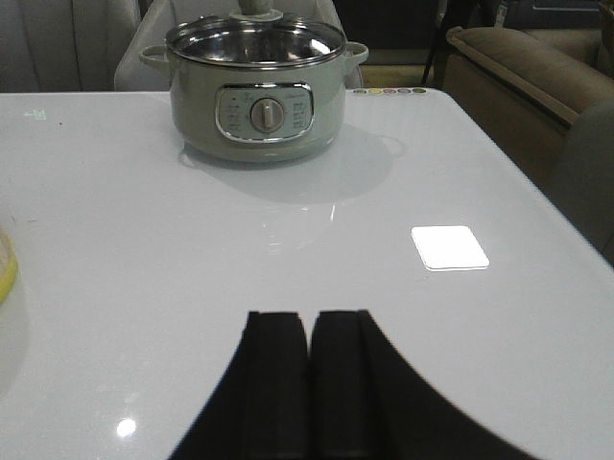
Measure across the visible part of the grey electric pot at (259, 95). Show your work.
Actual span ≈ 18.0 cm
Edges: (253, 21), (256, 161)
Span in the image = √((256 - 253)² + (161 - 21)²) = 140 px
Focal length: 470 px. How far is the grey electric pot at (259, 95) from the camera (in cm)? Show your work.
Distance from the camera = focal length × actual span / span in the image = 470 × 18.0 / 140 = 60.4 cm
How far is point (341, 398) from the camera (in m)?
0.091
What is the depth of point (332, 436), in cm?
8.3
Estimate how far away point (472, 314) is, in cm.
42.7
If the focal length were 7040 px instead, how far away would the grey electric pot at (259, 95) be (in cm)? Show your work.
Distance from the camera = focal length × actual span / span in the image = 7040 × 18.0 / 140 = 905.1 cm
